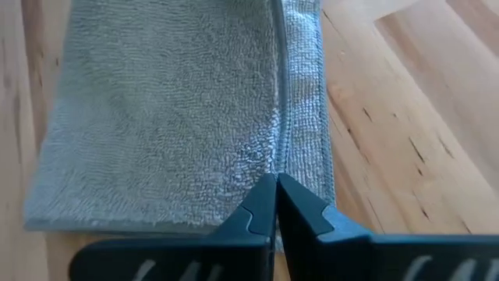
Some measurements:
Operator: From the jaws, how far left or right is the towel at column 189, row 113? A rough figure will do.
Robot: Left by 47 mm
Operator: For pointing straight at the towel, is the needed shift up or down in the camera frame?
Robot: Up
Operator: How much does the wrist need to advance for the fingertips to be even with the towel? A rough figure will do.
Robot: ~48 mm
